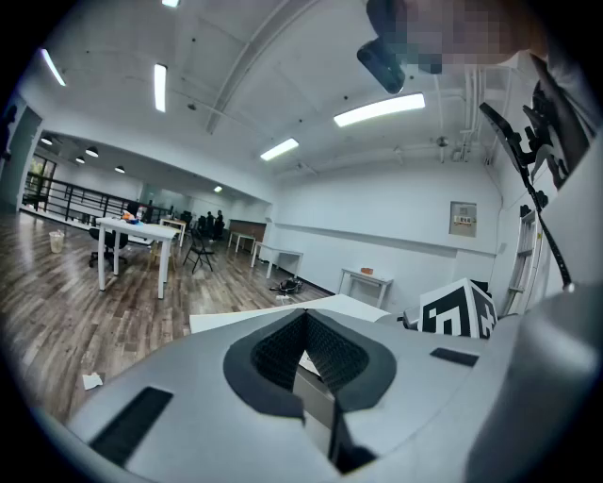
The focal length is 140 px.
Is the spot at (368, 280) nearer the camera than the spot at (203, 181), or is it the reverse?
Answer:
the spot at (368, 280)
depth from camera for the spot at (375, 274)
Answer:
2.34m
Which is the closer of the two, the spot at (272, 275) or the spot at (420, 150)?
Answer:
the spot at (420, 150)
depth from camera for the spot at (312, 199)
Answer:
3.72m
